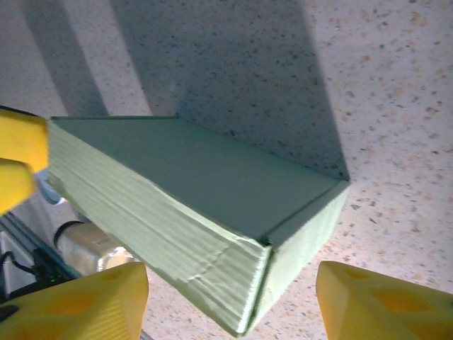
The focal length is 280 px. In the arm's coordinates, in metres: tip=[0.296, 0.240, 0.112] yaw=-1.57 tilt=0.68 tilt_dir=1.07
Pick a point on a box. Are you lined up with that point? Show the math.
Box: at (199, 212)
Spot straight below the gripper: (235, 273)
Offset right in the image ~ -0.015 m
Offset up in the image ~ 0.019 m
Image right, in the arm's axes = (cos(yaw), sin(yaw)) = (cos(-1.57), sin(-1.57)) = (0.001, -1.000)
Image up, in the arm's axes = (-sin(yaw), cos(yaw)) = (1.000, 0.001)
Move = offset right * image right + offset up * image up = -0.015 * (0.001, -1.000) + 0.019 * (1.000, 0.001) = (0.019, 0.015) m
New position = tip + move = (0.296, 0.240) + (0.019, 0.015) = (0.315, 0.255) m
Length of the move = sqrt(0.019**2 + 0.015**2) = 0.024 m
Lined up (within 0.02 m)? 0.024 >= 0.02, so no
